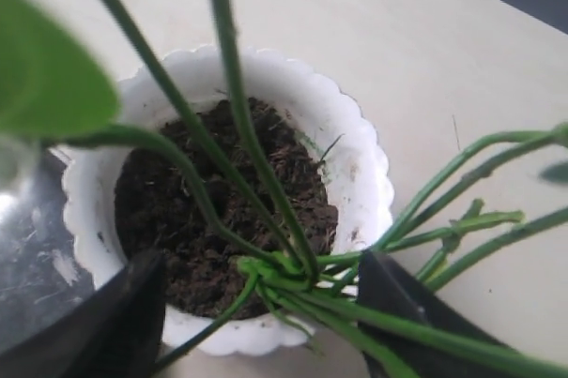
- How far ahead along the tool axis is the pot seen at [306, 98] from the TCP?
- 0.103 m
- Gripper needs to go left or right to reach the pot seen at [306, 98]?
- right
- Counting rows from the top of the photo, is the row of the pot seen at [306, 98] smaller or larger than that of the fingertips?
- smaller
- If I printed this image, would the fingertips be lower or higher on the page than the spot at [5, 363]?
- higher
